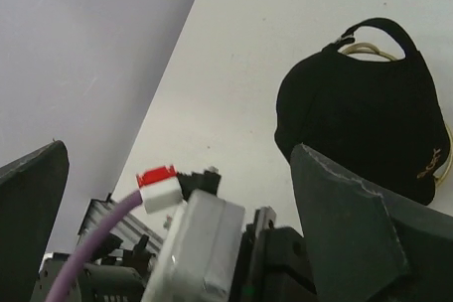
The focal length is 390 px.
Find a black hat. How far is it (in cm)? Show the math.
Pixel: (370, 114)
Opposite edges: (288, 74), (444, 123)
Apparent size = sqrt((444 - 288)**2 + (123 - 74)**2) = 164 px
Real size ~ 15.7 cm
Depth = focal length * real size / apparent size = 390 * 15.7 / 164 = 37.3 cm
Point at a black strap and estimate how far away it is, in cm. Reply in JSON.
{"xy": [389, 27], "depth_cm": 37.1}
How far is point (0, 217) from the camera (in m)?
0.098
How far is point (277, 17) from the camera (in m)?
0.790
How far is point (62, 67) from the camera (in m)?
0.885
